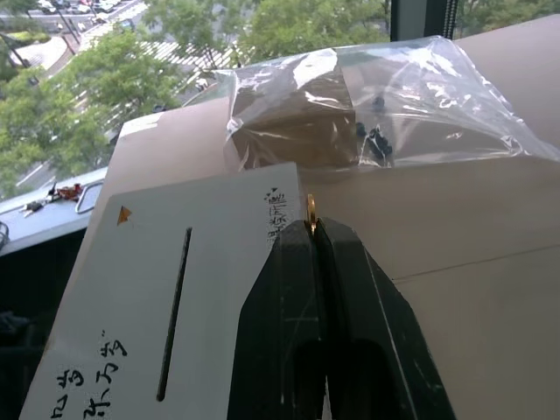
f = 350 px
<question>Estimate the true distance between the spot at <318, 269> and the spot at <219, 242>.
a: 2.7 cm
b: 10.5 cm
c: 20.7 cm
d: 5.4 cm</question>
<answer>b</answer>
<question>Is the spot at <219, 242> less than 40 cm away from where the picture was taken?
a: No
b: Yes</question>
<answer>b</answer>
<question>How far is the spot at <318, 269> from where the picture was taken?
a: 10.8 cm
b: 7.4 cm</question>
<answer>b</answer>
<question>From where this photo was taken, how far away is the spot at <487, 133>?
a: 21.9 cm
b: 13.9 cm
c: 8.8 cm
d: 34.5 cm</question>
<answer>d</answer>
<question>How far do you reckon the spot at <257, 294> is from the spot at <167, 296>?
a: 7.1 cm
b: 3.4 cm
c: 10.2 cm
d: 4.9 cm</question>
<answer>c</answer>
